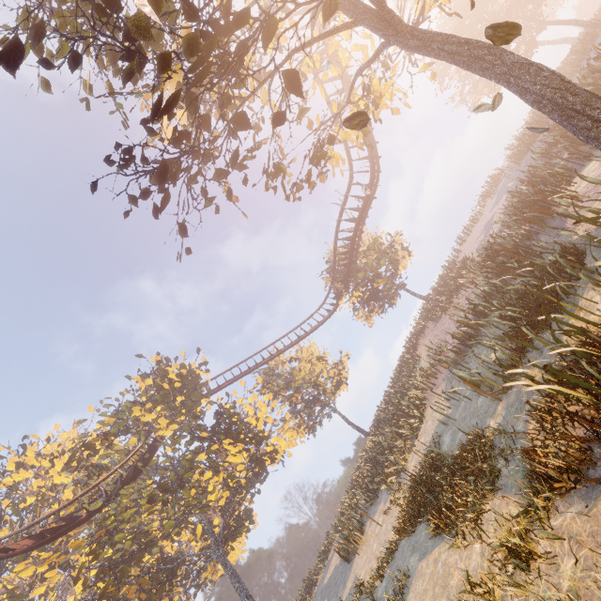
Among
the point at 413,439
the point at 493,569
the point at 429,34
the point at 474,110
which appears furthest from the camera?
the point at 413,439

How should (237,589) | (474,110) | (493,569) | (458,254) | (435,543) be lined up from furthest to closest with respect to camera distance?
(458,254) → (237,589) → (435,543) → (493,569) → (474,110)

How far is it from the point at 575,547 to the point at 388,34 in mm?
8386

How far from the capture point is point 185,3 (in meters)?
4.39

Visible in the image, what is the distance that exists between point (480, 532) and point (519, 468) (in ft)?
4.61

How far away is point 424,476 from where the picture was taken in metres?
10.2

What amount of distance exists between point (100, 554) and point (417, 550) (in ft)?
55.0

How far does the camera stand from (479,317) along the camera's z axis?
47.2ft

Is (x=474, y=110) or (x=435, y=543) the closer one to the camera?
(x=474, y=110)

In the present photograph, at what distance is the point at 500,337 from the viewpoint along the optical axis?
9.80 m

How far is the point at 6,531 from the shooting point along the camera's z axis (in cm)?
2719

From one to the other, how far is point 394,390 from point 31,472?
36033 mm

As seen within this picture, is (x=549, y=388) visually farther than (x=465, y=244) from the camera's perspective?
No

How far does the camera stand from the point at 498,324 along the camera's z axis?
37.2ft

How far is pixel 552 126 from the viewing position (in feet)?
50.3

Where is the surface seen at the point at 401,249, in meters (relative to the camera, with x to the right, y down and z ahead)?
(9.89, -5.01, 29.44)

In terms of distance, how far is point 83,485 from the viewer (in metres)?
18.4

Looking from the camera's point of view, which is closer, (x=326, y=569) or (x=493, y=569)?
(x=493, y=569)

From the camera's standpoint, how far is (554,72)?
470cm

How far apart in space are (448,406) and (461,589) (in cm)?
808

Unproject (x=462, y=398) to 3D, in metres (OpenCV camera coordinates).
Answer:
(6.16, 3.73, 11.42)

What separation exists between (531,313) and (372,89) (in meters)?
8.30

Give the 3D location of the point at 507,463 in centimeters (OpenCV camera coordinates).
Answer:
(423, 333, 614)
